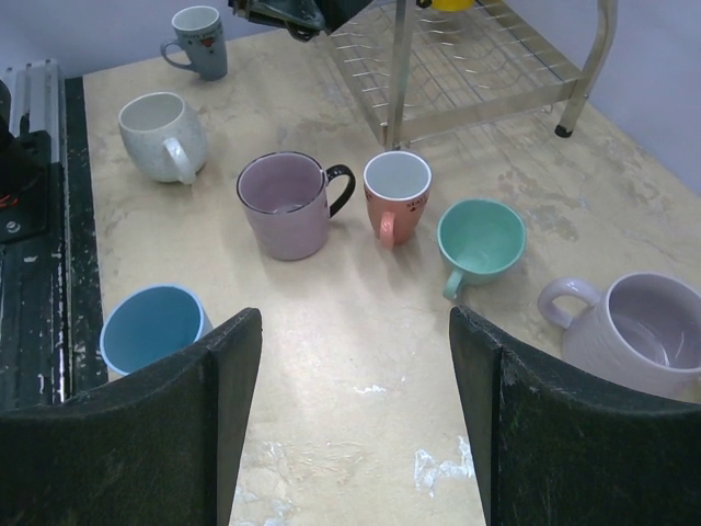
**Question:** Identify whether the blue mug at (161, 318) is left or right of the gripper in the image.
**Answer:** left

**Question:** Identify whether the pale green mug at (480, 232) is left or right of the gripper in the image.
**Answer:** right

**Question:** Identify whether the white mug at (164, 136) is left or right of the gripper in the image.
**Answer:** left

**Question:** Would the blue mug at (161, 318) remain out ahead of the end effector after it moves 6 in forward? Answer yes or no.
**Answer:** no

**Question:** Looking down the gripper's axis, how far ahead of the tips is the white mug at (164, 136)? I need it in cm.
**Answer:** roughly 34.4 cm

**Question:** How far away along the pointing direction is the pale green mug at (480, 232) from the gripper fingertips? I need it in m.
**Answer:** roughly 0.238 m

